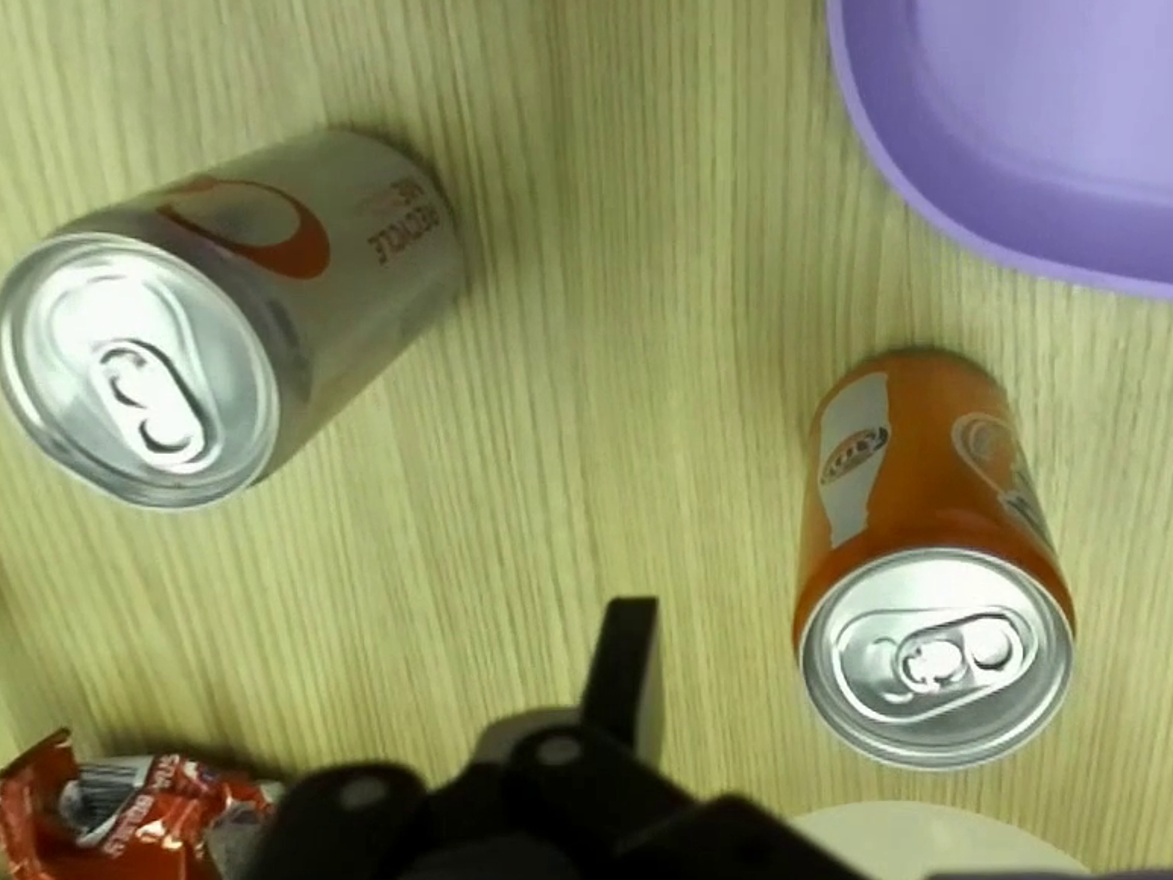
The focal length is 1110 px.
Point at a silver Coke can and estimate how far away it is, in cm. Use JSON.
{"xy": [226, 319], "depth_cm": 19.5}
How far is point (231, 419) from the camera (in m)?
0.204
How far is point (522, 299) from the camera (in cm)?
29.9
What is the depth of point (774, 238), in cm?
28.6
